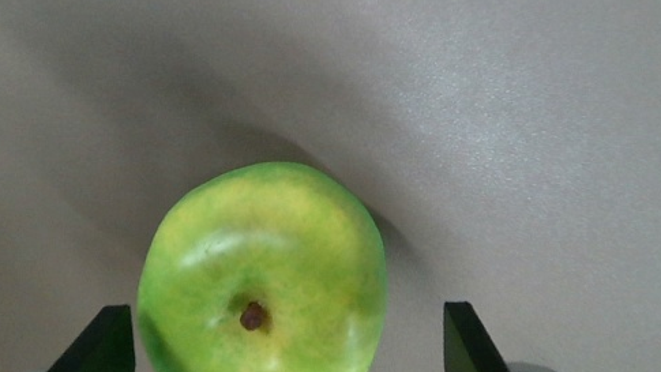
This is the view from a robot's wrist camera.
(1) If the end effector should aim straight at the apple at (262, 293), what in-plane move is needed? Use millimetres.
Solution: 6 mm to the left, then 15 mm up.
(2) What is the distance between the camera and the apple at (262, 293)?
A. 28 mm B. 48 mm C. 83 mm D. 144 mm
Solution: D
